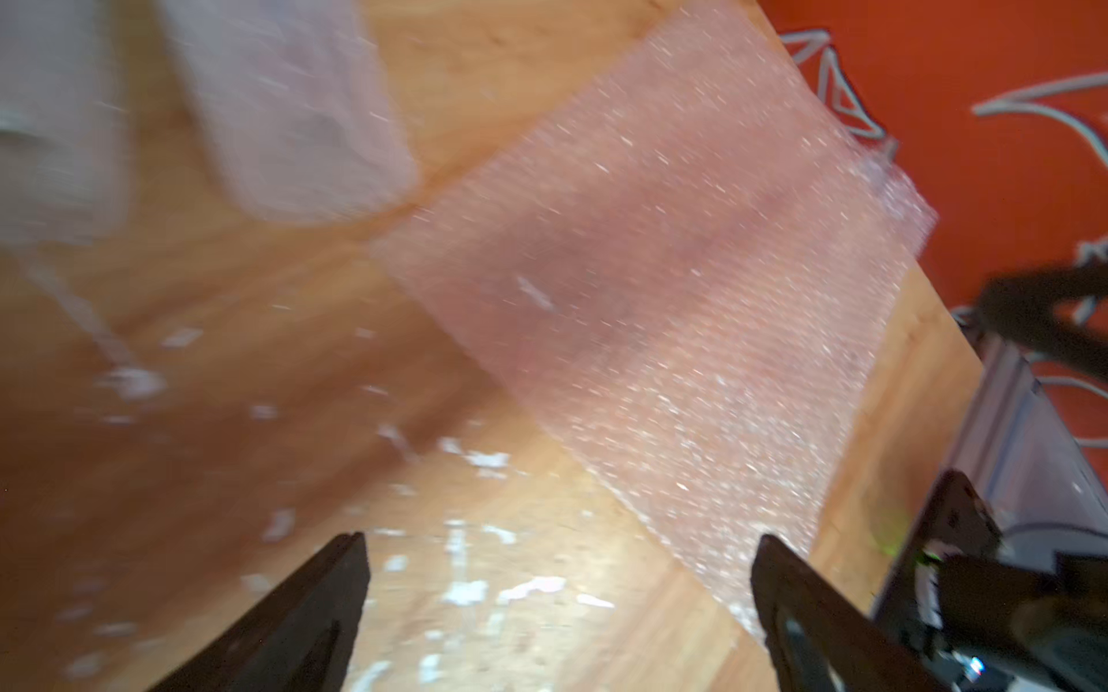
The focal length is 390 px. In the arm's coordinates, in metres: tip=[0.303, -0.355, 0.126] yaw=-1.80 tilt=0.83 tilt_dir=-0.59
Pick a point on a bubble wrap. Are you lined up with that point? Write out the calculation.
Bubble wrap: at (663, 265)
Going straight down, the gripper lands at: (481, 509)
Gap right in the image ≈ 0.117 m
Gap up in the image ≈ 0.142 m
Image right, in the arm's axes = (cos(yaw), sin(yaw)) = (cos(-1.80), sin(-1.80)) = (-0.227, -0.974)
Image up, in the arm's axes = (-sin(yaw), cos(yaw)) = (0.974, -0.227)
Move = gap right × image right + gap up × image up = 0.117 × (-0.227, -0.974) + 0.142 × (0.974, -0.227) = (0.112, -0.146) m
Goal = tip + move = (0.303, -0.355) + (0.112, -0.146) = (0.415, -0.501) m
Distance to move = √(0.112² + (-0.146)²) = 0.184 m
Lined up (within 0.02 m)? 0.184 ≥ 0.02, so no
